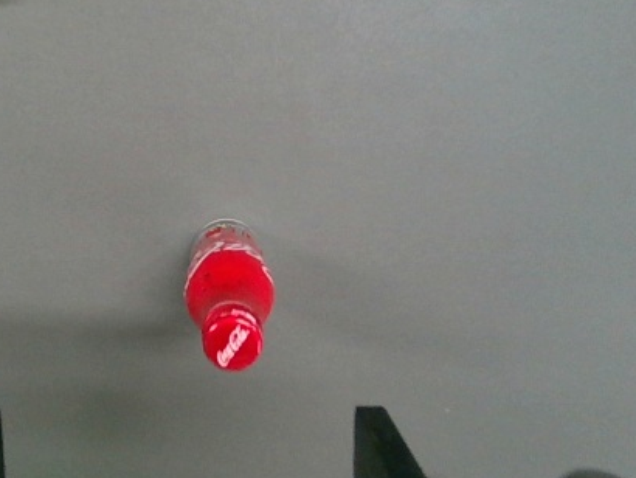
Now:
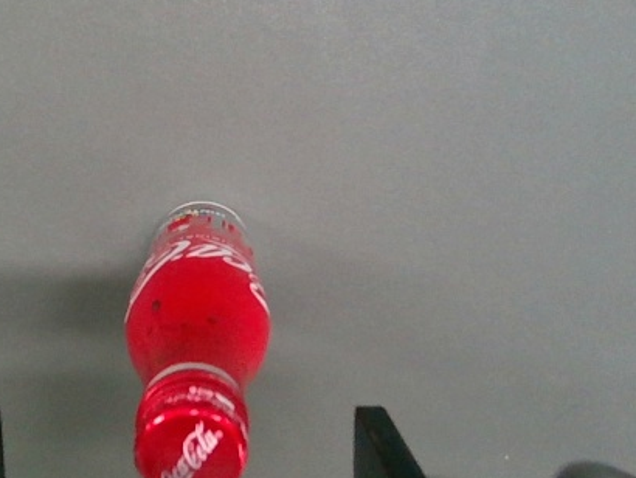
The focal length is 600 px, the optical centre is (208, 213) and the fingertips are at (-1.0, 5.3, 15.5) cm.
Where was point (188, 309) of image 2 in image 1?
[226, 276]
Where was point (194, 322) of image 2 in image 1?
[231, 282]
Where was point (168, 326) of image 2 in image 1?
[214, 286]
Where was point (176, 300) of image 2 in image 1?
[218, 271]
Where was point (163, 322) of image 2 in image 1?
[212, 284]
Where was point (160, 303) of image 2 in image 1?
[209, 274]
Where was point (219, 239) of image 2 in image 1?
[242, 241]
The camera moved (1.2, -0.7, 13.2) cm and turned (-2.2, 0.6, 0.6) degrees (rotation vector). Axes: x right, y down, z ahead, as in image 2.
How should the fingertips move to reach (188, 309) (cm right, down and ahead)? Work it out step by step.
Same point in image 1: (226, 276)
Lens distortion: small
Without the rotation = (226, 276) rotated by (2.2, -0.6, -0.6) degrees = (220, 253)
Disparity in y = 253 - 309 = -56 px
Pixels from centre = 253 - 213 = 40 px
Depth = (focal length * move down - pixels from centre * move ahead) / disparity = (600 * (-0.7) - 40 * 13.2) / (-56) = (-420 - 528) / (-56) = -948 / (-56) = 16.9 cm
Right of the camera = (x - centre x) * depth / focal length = (188 - 208) * 16.9 / 600 = -0.6 cm
Down from the camera = (y - centre y) * depth / focal length = (309 - 213) * 16.9 / 600 = 2.7 cm
From the fingertips = (right, down, depth) - fingertips = (-0.6, 2.7, 16.9) - (-1.0, 5.3, 15.5) = (0.4, -2.6, 1.4) cm
Would the fingertips close on that exact spot? no
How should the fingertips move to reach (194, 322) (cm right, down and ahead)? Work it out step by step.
Same point in image 1: (231, 282)
Lens distortion: small
Without the rotation = (231, 282) rotated by (2.2, -0.6, -0.6) degrees = (225, 259)
Disparity in y = 259 - 322 = -63 px
Pixels from centre = 259 - 213 = 46 px
Depth = (focal length * move down - pixels from centre * move ahead) / disparity = (600 * (-0.7) - 46 * 13.2) / (-63) = (-420 - 607.2) / (-63) = -1027.2 / (-63) = 16.3 cm
Right of the camera = (x - centre x) * depth / focal length = (194 - 208) * 16.3 / 600 = -0.4 cm
Down from the camera = (y - centre y) * depth / focal length = (322 - 213) * 16.3 / 600 = 3.0 cm
From the fingertips = (right, down, depth) - fingertips = (-0.4, 3.0, 16.3) - (-1.0, 5.3, 15.5) = (0.6, -2.3, 0.8) cm
Would the fingertips close on that exact spot? no
